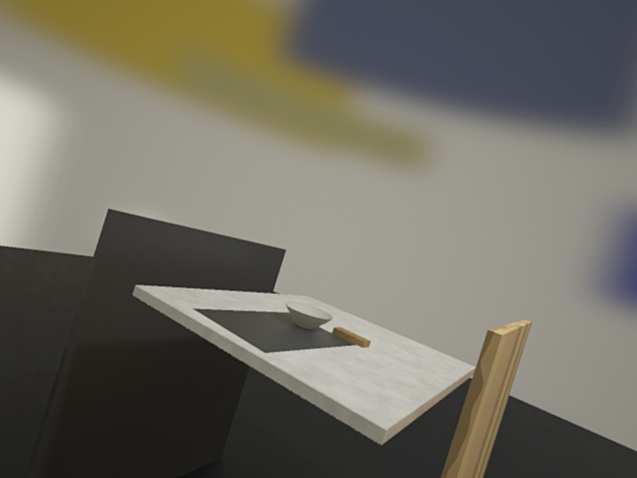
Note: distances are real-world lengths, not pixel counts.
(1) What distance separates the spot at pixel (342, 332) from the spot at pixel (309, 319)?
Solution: 0.13 m.
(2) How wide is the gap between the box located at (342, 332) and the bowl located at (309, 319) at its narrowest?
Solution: 0.03 m.
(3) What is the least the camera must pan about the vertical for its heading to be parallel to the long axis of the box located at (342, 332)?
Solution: 56°.
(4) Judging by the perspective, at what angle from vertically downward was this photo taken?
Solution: 90°.
